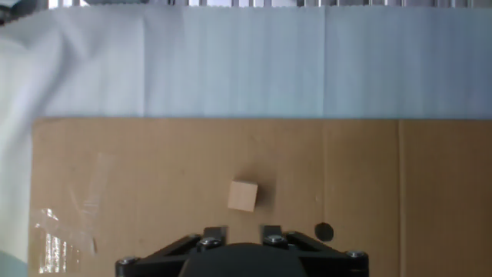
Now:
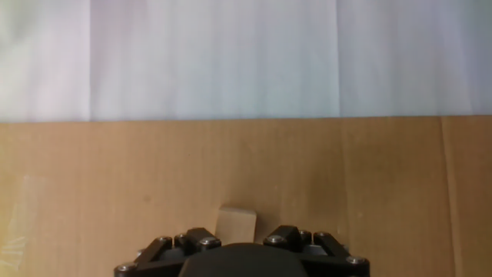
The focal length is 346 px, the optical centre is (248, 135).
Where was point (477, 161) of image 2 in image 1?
[423, 153]
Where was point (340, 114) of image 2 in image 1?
[324, 115]
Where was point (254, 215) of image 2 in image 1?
[256, 186]
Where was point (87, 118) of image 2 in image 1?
[142, 114]
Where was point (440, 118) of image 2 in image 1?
[397, 121]
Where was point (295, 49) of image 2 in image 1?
[292, 66]
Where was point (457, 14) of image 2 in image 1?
[418, 40]
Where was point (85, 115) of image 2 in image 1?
[140, 111]
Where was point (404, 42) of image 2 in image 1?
[375, 62]
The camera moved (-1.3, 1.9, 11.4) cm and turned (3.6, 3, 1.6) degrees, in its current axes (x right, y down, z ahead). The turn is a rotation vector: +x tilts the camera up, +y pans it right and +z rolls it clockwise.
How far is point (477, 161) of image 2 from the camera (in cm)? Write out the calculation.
In image 1: (423, 153)
Lens distortion: small
Without the rotation = (423, 153) rotated by (-3.6, -3, -1.6) degrees = (402, 170)
Shift in x = 402 - 477 = -75 px
Pixels from centre = 402 - 248 = 154 px
Depth = (focal length * move right - pixels from centre * move ahead) / shift = (346 * (-1.3) - 154 * 11.4) / (-75) = (-449.8 - 1755.6) / (-75) = -2205.4 / (-75) = 29.4 cm
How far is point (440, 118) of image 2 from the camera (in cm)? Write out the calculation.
In image 1: (397, 121)
Lens distortion: small
Without the rotation = (397, 121) rotated by (-3.6, -3, -1.6) degrees = (376, 139)
Shift in x = 376 - 440 = -64 px
Pixels from centre = 376 - 248 = 128 px
Depth = (focal length * move right - pixels from centre * move ahead) / shift = (346 * (-1.3) - 128 * 11.4) / (-64) = (-449.8 - 1459.2) / (-64) = -1909 / (-64) = 29.8 cm
